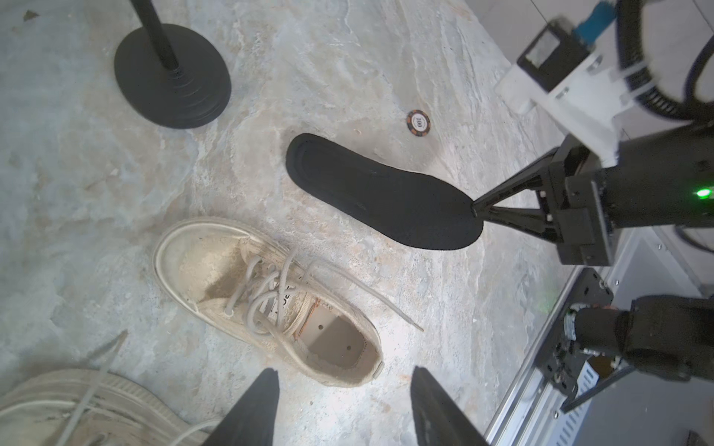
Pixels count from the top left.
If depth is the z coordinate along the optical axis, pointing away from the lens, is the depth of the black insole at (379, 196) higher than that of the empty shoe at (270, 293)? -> yes
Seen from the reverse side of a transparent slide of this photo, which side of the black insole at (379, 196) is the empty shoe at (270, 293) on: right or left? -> right
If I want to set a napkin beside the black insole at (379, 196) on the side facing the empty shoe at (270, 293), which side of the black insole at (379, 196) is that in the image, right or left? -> left
